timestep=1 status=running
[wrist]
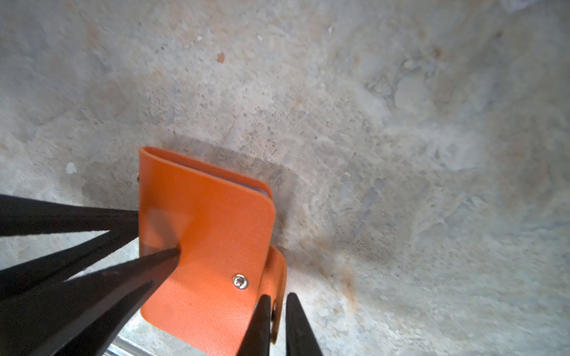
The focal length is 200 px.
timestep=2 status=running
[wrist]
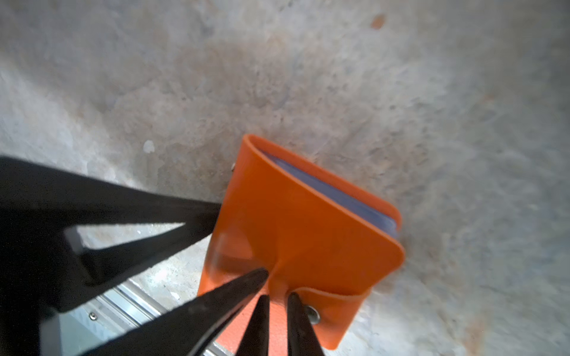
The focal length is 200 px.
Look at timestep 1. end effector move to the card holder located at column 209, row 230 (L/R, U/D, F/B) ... left: 3 cm, then up: 3 cm, then forward: 2 cm
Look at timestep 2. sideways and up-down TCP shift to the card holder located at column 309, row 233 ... right: 1 cm, then up: 4 cm
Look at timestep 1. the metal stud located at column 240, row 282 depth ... 10 cm
